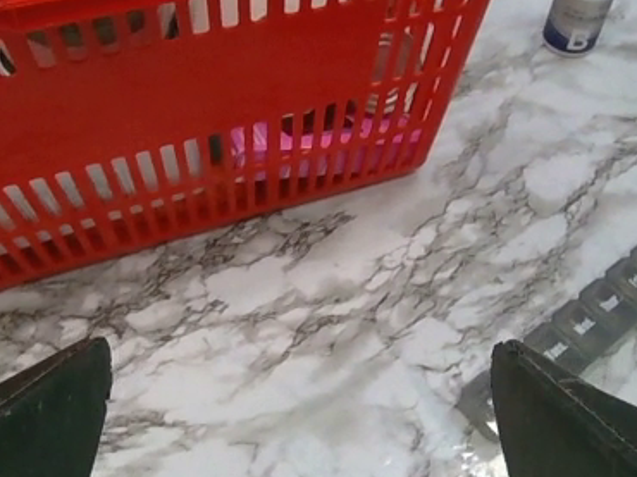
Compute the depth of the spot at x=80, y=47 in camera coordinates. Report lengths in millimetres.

339

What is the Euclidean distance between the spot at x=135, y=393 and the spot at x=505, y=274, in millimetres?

272

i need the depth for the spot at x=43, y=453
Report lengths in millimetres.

115

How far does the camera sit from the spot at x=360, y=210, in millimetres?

525

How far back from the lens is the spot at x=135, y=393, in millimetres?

433

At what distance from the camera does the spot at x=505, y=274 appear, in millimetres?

490

